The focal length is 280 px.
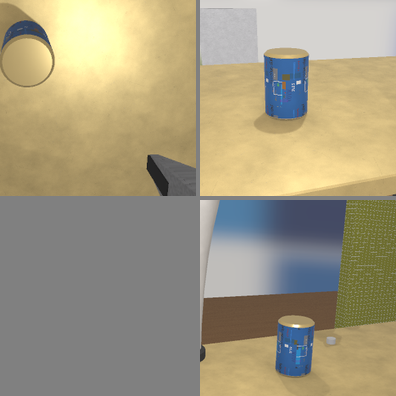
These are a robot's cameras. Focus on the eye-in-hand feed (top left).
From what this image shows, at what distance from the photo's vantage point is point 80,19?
1.506 feet

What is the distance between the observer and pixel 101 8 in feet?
1.51

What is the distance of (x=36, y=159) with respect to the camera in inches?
21.99

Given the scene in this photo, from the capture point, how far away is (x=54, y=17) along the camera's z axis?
1.464 feet

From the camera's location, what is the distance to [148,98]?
21.93 inches

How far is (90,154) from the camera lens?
58.3 cm

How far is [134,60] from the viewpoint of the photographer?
0.52m

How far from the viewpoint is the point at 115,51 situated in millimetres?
499

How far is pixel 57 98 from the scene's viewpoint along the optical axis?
1.677 feet
